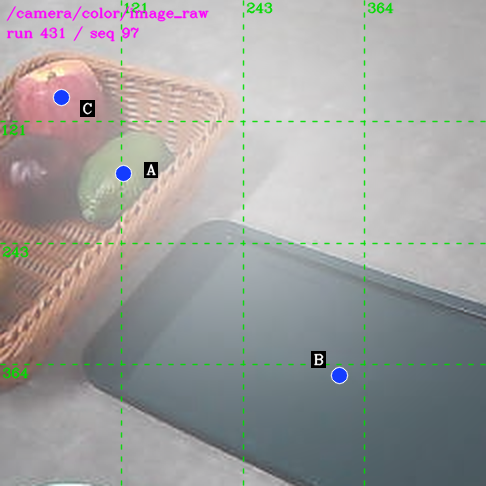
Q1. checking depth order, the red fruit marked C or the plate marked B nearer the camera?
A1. The plate

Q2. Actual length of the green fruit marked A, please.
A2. 73 millimeters

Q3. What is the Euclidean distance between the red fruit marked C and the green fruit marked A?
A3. 88 millimeters

